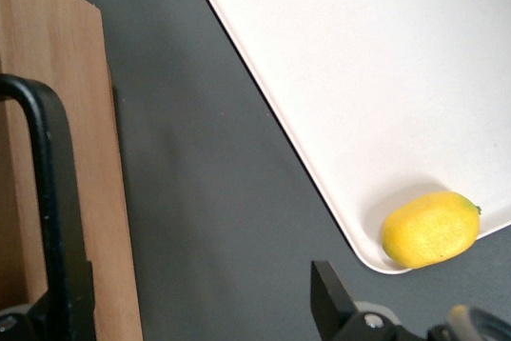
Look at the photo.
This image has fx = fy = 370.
(1) In this wrist-cam shot, is the yellow fruit right of the fingers?
a: Yes
b: No
Solution: a
(2) How far must the end effector move forward until its tips are level with the yellow fruit?
a: 5.5 in
b: 2.9 in
Solution: a
